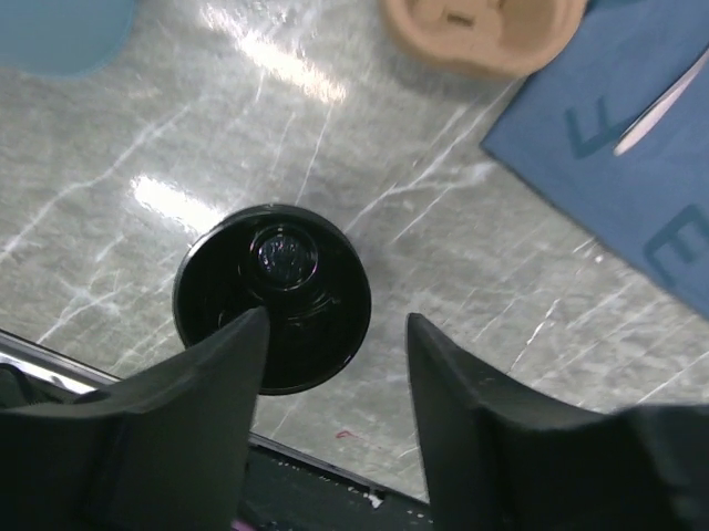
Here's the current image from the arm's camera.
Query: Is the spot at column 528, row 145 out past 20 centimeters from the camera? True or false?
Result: true
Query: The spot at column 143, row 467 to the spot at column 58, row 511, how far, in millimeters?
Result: ~14 millimeters
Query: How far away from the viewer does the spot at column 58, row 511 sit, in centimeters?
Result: Somewhere near 5 centimeters.
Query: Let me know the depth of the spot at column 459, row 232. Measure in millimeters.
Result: The spot at column 459, row 232 sits about 317 millimeters away.
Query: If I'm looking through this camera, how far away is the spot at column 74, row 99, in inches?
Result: Approximately 11 inches.
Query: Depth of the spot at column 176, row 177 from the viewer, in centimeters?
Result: Roughly 29 centimeters.
